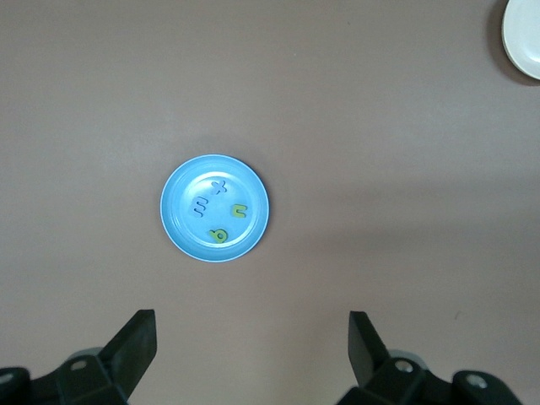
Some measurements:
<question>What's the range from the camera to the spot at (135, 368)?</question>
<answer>12.9 cm</answer>
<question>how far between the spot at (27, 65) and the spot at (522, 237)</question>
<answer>99.0 cm</answer>
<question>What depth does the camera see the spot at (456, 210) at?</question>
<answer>62.8 cm</answer>
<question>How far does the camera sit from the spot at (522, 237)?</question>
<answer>63.6 cm</answer>
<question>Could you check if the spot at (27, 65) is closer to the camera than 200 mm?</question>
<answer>no</answer>
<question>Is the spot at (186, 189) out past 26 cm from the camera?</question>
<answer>yes</answer>
